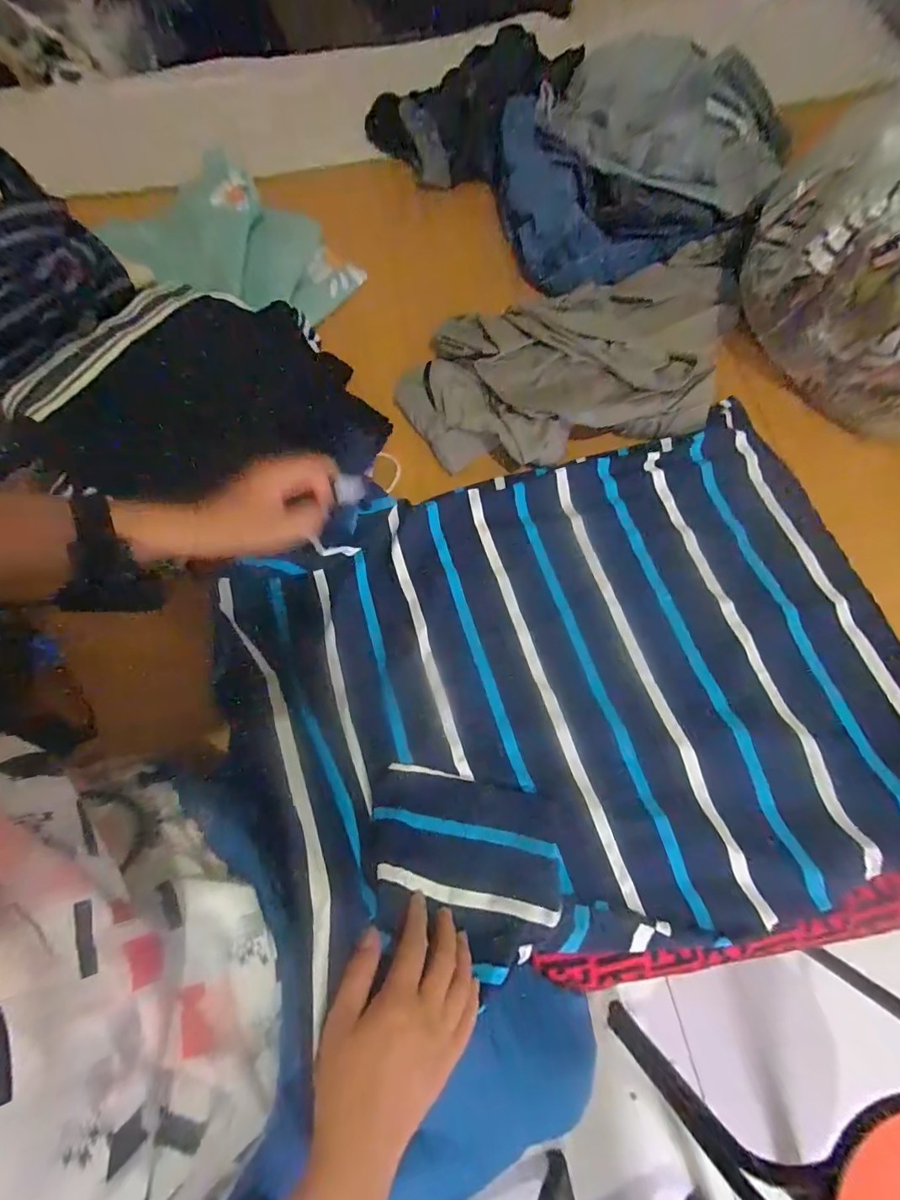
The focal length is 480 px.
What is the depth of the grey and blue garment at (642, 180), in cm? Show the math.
Edge pixels: (498, 212), (772, 100)
True span ≈ 39.8 cm
Apparent span = √((772 - 498)² + (212 - 100)²) = 296 px
Depth = focal length × true span / apparent span = 480 × 39.8 / 296 = 64.5 cm
